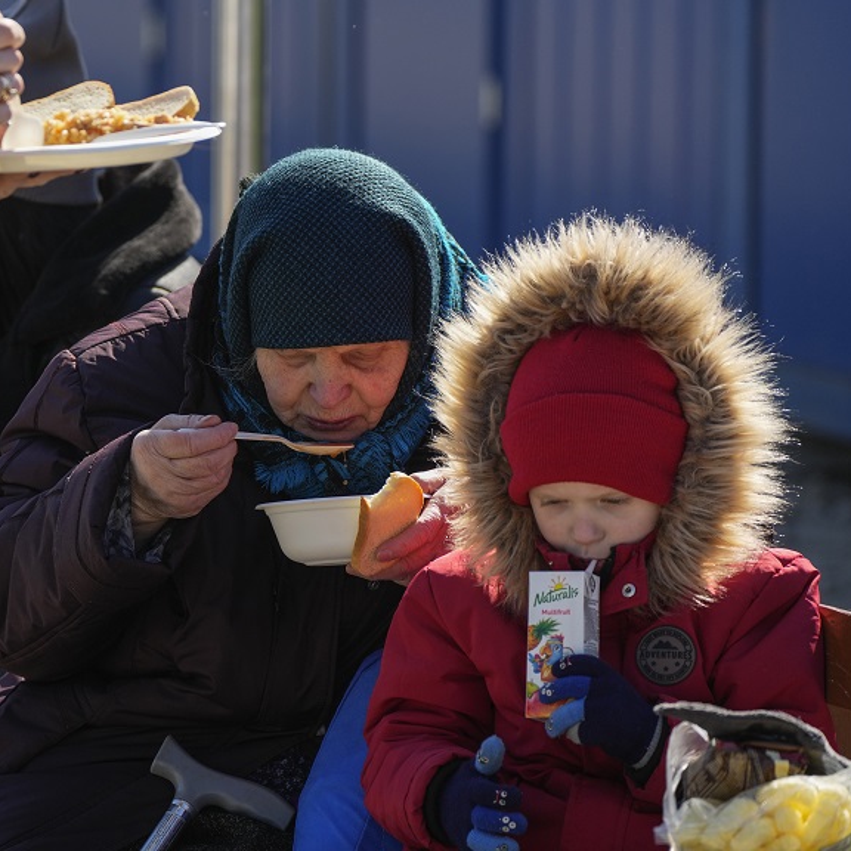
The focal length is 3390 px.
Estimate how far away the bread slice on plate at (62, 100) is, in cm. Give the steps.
Edge pixels: (21, 111), (113, 91)
Actual size: about 16.3 cm
Size in pixels = sqrt((113 - 21)^2 + (111 - 91)^2) = 94 px
Distance = focal length * actual size / size in pixels = 3390 * 16.3 / 94 = 587.8 cm
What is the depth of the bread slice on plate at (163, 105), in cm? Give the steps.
Edge pixels: (117, 104), (198, 112)
Actual size: about 14.2 cm
Size in pixels = sqrt((198 - 117)^2 + (112 - 104)^2) = 81 px
Distance = focal length * actual size / size in pixels = 3390 * 14.2 / 81 = 594.3 cm
